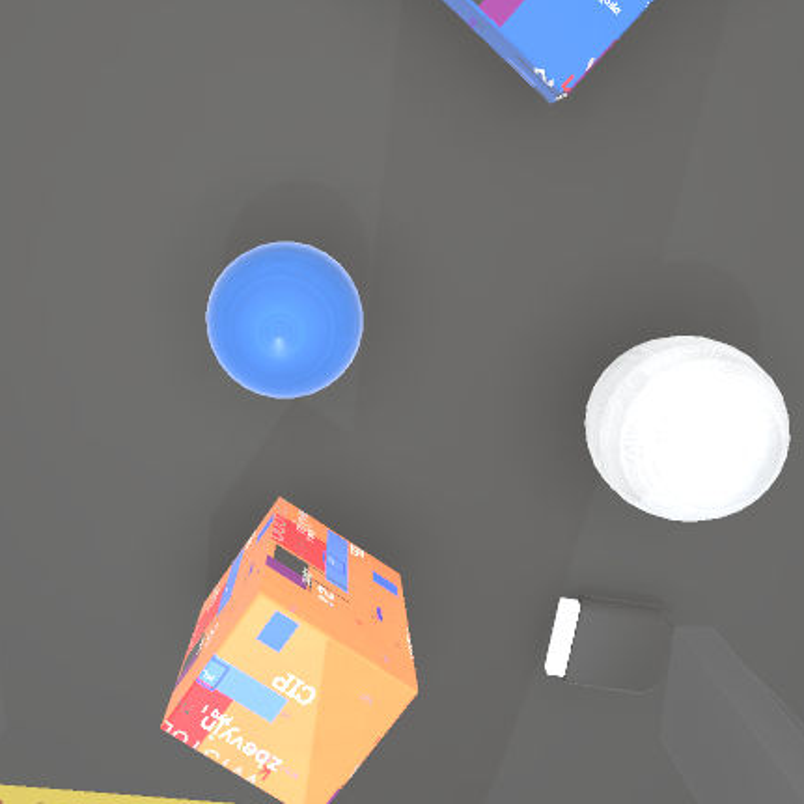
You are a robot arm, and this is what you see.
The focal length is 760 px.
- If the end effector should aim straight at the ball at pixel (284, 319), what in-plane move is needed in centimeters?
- Left 1.6 centimeters and up 1.3 centimeters.
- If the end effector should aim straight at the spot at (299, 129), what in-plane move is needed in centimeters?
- Left 1.3 centimeters and up 7.6 centimeters.
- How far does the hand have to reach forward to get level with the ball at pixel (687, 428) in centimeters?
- About 15.4 centimeters.
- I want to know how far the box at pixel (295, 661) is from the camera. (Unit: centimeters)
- About 24.5 centimeters.
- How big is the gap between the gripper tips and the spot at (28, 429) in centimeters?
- About 25.7 centimeters.
